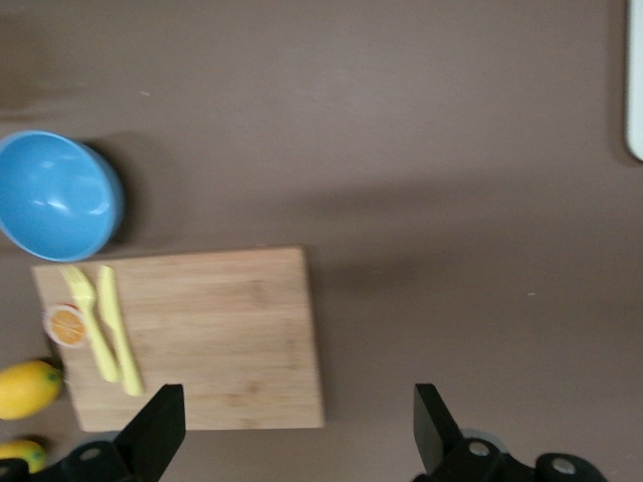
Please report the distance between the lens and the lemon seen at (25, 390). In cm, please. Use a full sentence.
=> The distance from the camera to the lemon seen at (25, 390) is 47.2 cm.
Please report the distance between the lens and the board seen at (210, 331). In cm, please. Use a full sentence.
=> The distance from the camera to the board seen at (210, 331) is 46.6 cm.
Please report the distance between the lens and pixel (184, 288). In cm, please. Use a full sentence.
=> The distance from the camera to pixel (184, 288) is 45.4 cm.
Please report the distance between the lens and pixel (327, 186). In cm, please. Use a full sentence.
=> The distance from the camera to pixel (327, 186) is 42.3 cm.
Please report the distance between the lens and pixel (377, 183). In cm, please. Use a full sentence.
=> The distance from the camera to pixel (377, 183) is 41.8 cm.
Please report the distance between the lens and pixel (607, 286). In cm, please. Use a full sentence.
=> The distance from the camera to pixel (607, 286) is 42.5 cm.
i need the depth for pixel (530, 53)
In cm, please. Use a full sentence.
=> The z-distance from the camera to pixel (530, 53) is 37.4 cm.
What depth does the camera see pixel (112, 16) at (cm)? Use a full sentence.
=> The distance from the camera to pixel (112, 16) is 39.7 cm.
